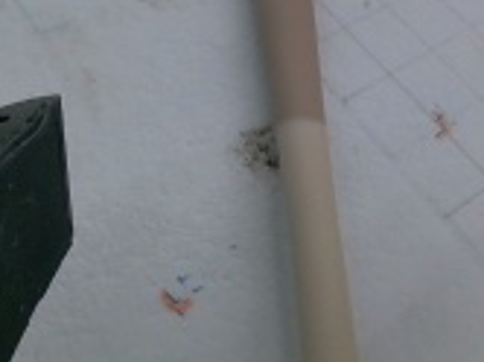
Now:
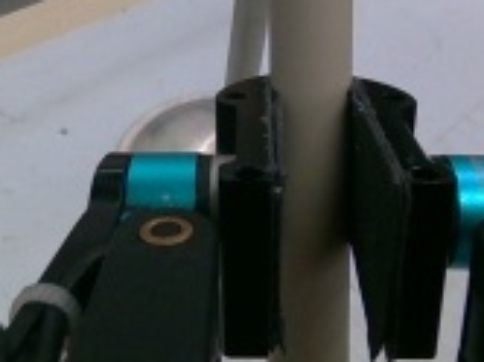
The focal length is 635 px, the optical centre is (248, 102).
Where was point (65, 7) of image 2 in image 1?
out of view
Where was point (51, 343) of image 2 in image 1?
on the gripper
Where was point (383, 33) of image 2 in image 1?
out of view
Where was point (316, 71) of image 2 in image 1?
moved
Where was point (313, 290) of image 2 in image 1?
moved
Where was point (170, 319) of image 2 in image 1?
on the gripper
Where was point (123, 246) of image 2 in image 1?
on the gripper
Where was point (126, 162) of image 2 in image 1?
on the gripper
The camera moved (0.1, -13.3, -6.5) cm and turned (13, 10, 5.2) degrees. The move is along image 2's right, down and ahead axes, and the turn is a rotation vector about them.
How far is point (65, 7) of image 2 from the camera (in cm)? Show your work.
Same point in image 1: out of view, so can't triangulate
Estimated depth ≈ 52.8 cm
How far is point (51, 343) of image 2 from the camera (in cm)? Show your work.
Same point in image 1: it moves with the camera, so can't triangulate
Estimated depth ≈ 5.9 cm
